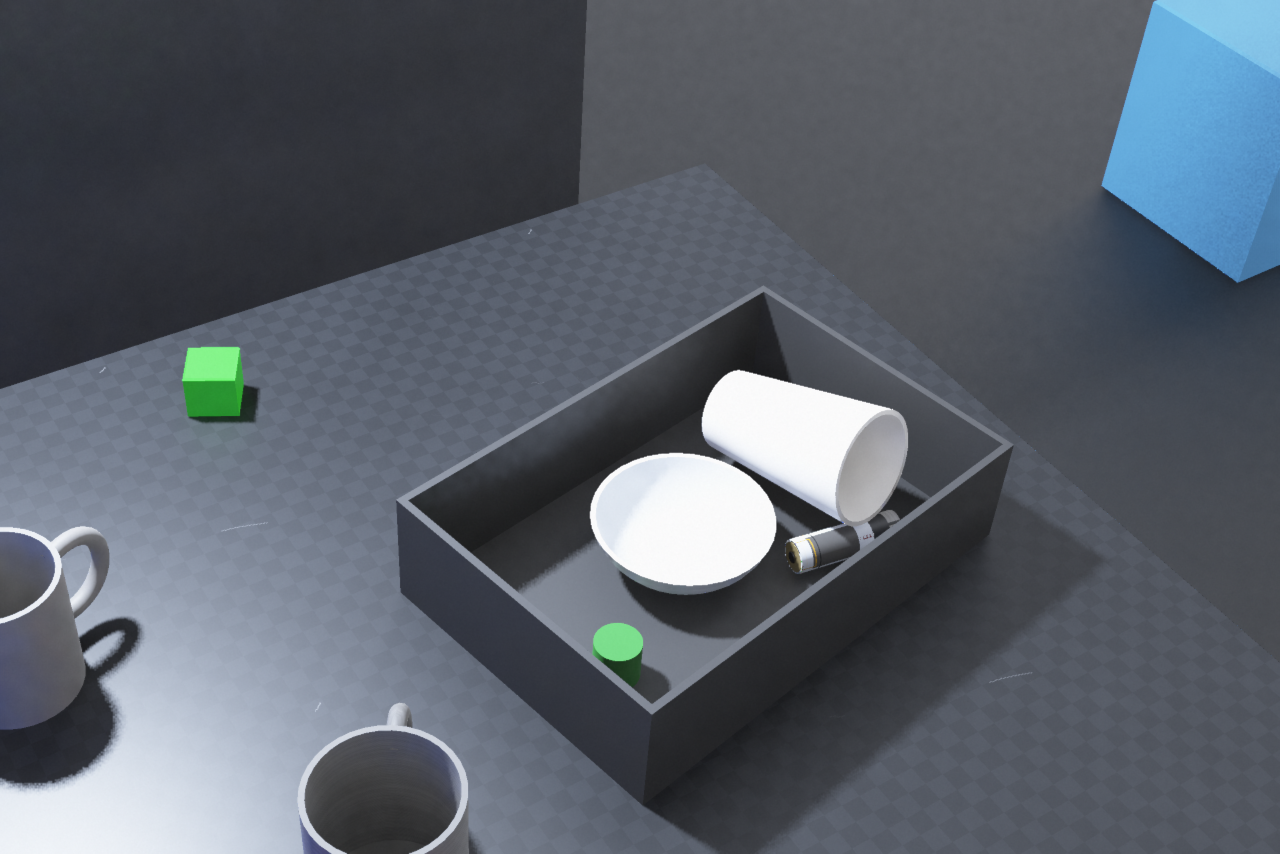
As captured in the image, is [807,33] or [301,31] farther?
[807,33]

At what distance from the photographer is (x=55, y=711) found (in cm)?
92.9

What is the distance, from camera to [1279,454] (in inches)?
94.07

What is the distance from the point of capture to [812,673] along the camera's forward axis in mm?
983

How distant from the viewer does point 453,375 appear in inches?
45.51

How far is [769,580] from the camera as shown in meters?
1.031

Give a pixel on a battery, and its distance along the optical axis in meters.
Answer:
(835, 543), 1.030 meters

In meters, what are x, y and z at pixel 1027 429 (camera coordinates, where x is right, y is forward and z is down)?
(0.532, 2.397, 0.003)

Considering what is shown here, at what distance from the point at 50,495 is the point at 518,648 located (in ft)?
1.059

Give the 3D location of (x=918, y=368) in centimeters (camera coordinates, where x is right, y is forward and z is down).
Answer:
(19.0, 119.0, -4.0)

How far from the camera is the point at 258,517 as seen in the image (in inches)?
41.27

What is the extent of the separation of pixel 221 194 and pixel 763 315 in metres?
0.484

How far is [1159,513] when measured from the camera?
2.288m

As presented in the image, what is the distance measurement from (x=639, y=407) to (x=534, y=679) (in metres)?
0.217

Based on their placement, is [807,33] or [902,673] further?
[807,33]

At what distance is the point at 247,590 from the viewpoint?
1.004 m

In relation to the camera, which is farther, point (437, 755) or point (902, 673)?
point (902, 673)

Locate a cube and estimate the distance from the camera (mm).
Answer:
(213, 382), 1092 mm

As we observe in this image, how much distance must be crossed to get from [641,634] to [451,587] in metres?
0.114
